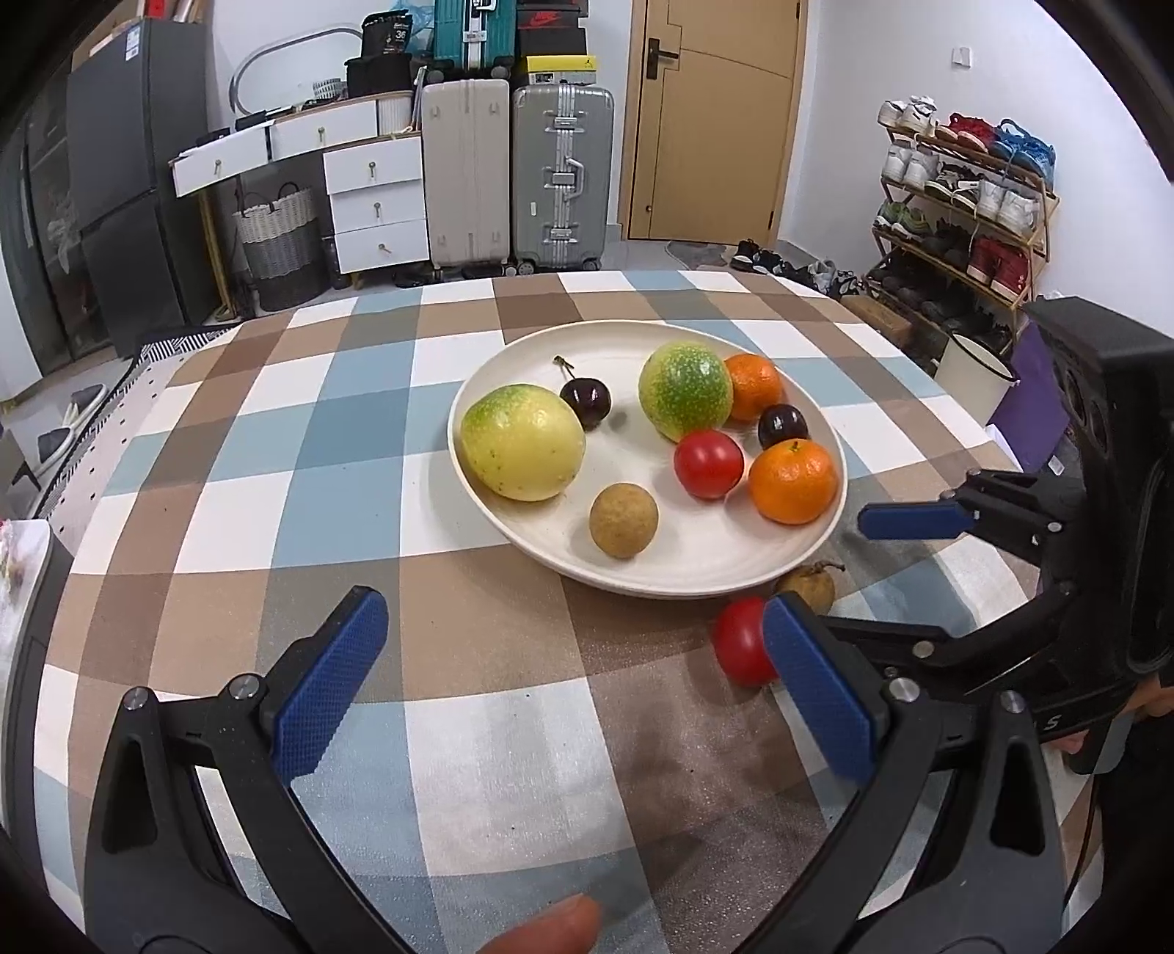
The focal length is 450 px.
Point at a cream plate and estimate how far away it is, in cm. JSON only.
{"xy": [706, 548], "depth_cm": 18.5}
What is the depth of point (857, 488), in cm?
22.0
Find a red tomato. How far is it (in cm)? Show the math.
Location: (706, 459)
Edge pixels: (683, 486), (732, 440)
Size in the image = √((732 - 683)² + (486 - 440)²) = 67 px
True size ≈ 3.0 cm
Distance = focal length × true size / size in the image = 450 × 3.0 / 67 = 20.1 cm
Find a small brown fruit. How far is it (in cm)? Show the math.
Location: (625, 514)
Edge pixels: (606, 553), (639, 487)
Size in the image = √((639 - 606)² + (553 - 487)²) = 74 px
True size ≈ 2.8 cm
Distance = focal length × true size / size in the image = 450 × 2.8 / 74 = 17.0 cm
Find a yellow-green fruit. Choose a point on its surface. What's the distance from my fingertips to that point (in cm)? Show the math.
Where the fingertips would meet: pixel (573, 576), depth ≈ 13.1 cm
Yellow-green fruit: pixel (523, 442), depth ≈ 17.1 cm
Forward = object depth - fingertip depth = 17.1 - 13.1 = 4.0 cm
Right of the fingertips ≈ -1.9 cm
Down from the fingertips ≈ -4.1 cm
Distance = √(forward² + right² + down²) = √(4.0² + (-1.9)² + (-4.1)²) = 6.0 cm
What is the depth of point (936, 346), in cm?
112.9
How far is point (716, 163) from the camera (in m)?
1.808
